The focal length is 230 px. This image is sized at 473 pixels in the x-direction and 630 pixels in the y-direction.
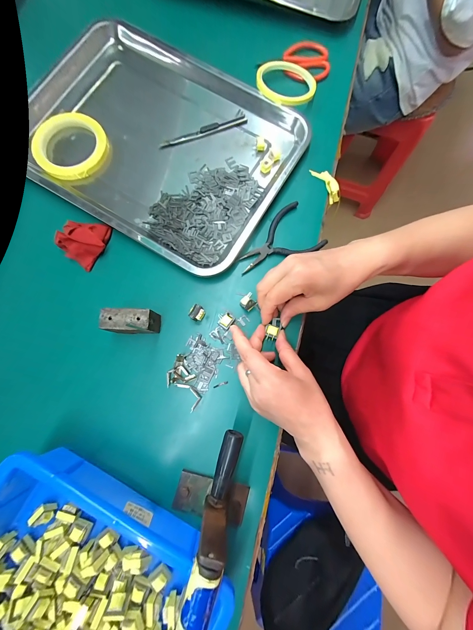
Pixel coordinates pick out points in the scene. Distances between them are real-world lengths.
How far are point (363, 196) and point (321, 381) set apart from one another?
955 mm

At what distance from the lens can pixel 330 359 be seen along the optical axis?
0.40 metres

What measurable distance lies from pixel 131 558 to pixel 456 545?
28.2cm

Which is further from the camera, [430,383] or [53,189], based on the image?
[53,189]

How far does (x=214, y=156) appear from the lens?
35.0 centimetres

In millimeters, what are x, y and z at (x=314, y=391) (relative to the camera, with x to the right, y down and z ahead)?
(82, 80, 245)

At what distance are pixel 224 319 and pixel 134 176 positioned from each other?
0.26 m

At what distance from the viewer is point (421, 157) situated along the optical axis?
1.41 metres

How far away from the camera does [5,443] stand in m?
0.30

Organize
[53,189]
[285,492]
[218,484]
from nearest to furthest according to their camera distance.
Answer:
[218,484]
[53,189]
[285,492]

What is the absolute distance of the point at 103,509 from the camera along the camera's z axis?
211 mm

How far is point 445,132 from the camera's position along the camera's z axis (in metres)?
1.37

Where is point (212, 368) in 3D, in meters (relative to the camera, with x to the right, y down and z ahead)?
(-0.030, 0.069, 0.296)

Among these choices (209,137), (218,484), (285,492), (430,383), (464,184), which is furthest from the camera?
(464,184)

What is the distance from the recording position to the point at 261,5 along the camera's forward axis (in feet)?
1.26

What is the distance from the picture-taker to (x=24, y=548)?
0.24 m

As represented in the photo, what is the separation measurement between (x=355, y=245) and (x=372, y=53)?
2.365 feet

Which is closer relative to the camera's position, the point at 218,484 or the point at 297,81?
the point at 218,484

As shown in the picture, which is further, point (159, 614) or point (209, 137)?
point (209, 137)

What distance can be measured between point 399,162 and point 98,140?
1022 millimetres

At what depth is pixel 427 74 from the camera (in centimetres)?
58.5

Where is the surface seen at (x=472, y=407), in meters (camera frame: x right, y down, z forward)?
(0.165, 0.065, 0.164)

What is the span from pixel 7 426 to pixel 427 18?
1105mm
